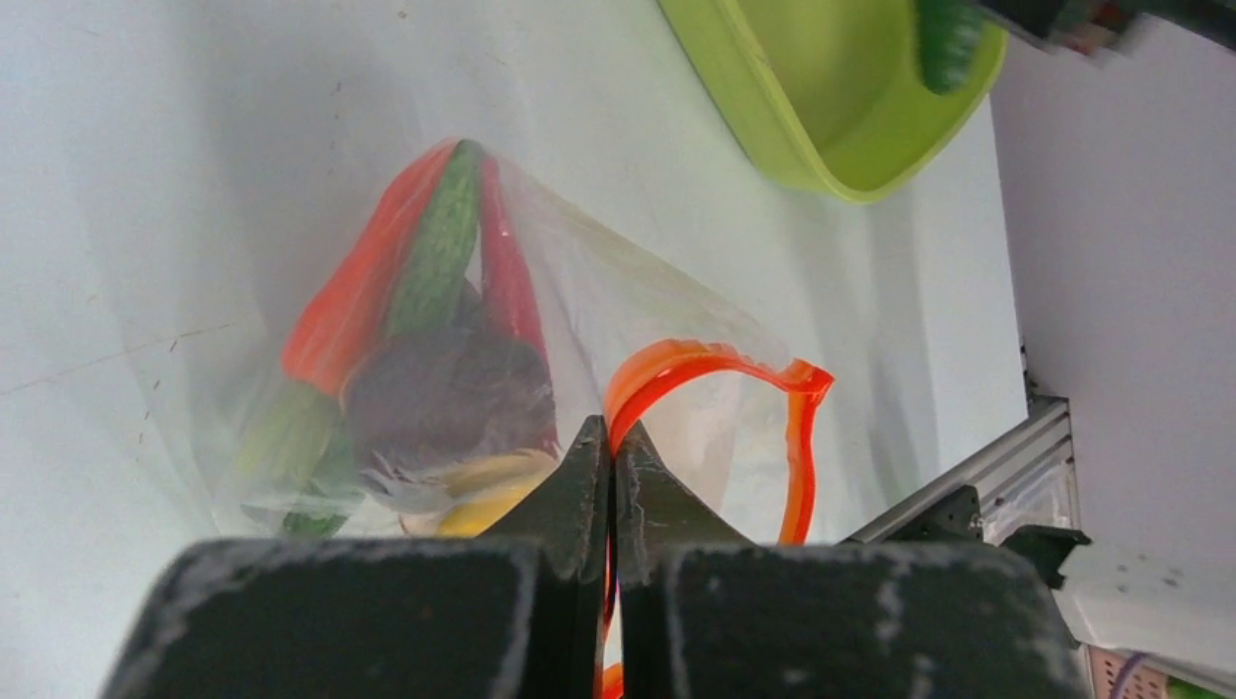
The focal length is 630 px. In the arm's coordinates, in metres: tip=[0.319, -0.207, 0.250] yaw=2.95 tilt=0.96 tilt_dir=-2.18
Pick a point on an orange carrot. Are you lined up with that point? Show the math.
Orange carrot: at (333, 338)
Spot straight below the gripper: (411, 377)
Error right in the picture ≈ -0.040 m
Error up in the picture ≈ 0.022 m
Picture right, in the arm's axes = (cos(yaw), sin(yaw)) = (cos(2.95), sin(2.95)) = (-0.982, 0.190)
Picture up, in the arm's axes = (-sin(yaw), cos(yaw)) = (-0.190, -0.982)
Move = error right * picture right + error up * picture up = -0.040 * (-0.982, 0.190) + 0.022 * (-0.190, -0.982) = (0.035, -0.029) m
New position = tip + move = (0.319, -0.207) + (0.035, -0.029) = (0.354, -0.236) m
Distance to move = sqrt(0.035^2 + (-0.029)^2) = 0.045 m
Lined up (within 0.02 m)? 0.045 >= 0.02, so no
